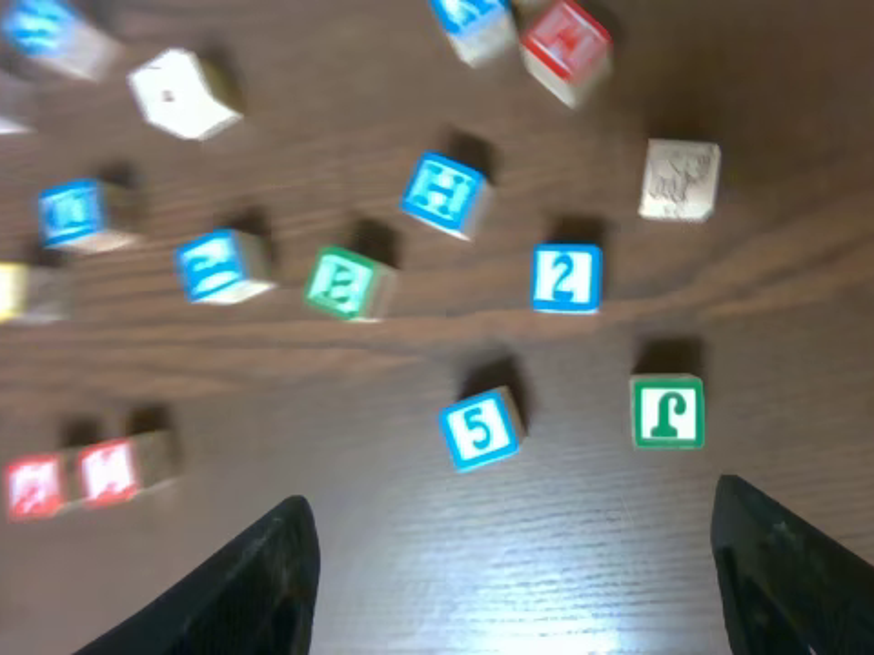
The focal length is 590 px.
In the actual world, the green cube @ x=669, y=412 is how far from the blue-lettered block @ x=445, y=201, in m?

0.139m

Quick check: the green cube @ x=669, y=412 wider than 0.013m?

yes

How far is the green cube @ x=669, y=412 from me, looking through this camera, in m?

0.256m

